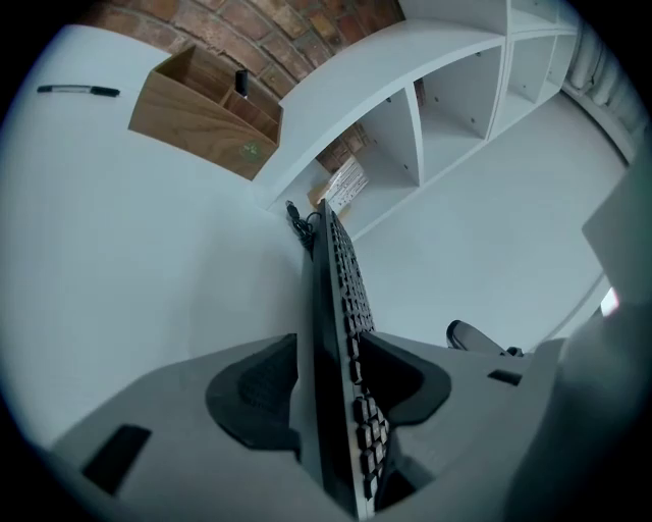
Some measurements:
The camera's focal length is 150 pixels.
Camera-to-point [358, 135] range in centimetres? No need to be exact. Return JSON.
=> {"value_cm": 45}
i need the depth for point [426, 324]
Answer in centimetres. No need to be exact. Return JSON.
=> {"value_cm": 52}
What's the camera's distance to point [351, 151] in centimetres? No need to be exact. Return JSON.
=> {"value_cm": 50}
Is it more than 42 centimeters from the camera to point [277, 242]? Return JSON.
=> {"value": false}
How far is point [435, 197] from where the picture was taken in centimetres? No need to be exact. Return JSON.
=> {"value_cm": 54}
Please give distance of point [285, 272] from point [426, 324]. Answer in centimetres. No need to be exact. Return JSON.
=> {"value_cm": 61}
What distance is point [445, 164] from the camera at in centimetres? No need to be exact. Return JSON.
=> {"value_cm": 29}
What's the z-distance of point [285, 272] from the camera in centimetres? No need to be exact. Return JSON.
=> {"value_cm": 17}
